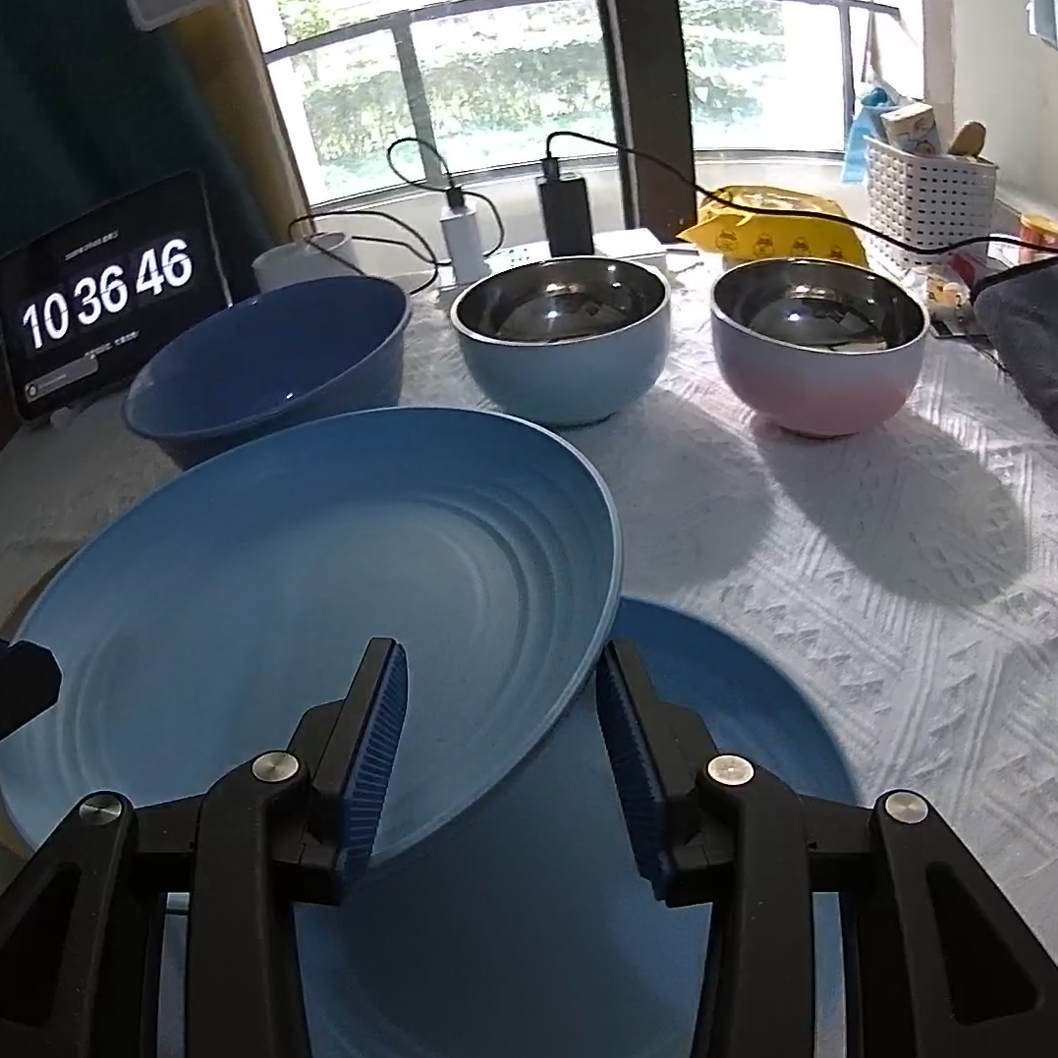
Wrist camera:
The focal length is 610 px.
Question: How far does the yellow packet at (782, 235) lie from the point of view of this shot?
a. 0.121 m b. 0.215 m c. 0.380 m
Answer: c.

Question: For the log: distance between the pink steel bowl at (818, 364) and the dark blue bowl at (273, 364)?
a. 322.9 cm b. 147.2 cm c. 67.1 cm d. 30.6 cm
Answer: d.

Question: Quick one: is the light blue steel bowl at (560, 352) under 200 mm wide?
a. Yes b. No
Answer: a.

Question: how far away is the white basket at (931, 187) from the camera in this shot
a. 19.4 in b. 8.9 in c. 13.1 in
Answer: c.

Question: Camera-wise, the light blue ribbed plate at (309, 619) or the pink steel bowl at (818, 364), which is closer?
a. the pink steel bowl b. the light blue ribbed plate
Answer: b.

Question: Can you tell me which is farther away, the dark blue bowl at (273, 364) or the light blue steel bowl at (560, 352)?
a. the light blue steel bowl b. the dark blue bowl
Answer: b.

